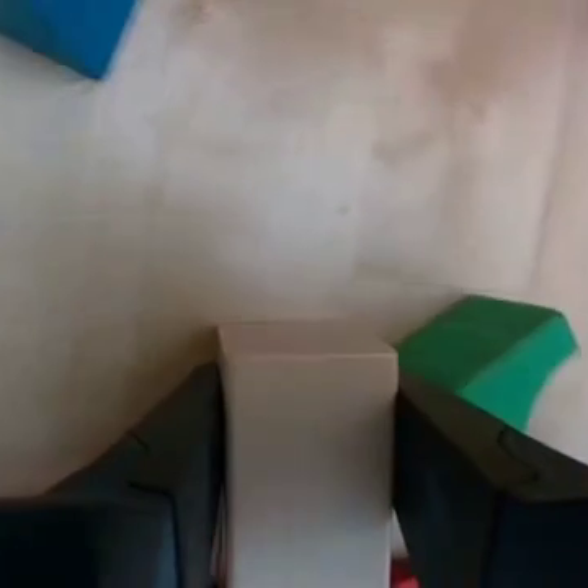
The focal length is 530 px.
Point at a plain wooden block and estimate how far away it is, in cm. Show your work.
Location: (309, 369)
Edges: (229, 454), (391, 454)
Span in pixels = 391 - 229 = 162 px
Actual span ≈ 2.7 cm
Depth = focal length · actual span / span in pixels = 530 · 2.7 / 162 = 8.8 cm
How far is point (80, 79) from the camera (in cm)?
10.1
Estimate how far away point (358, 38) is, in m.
0.11
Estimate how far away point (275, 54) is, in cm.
10.8
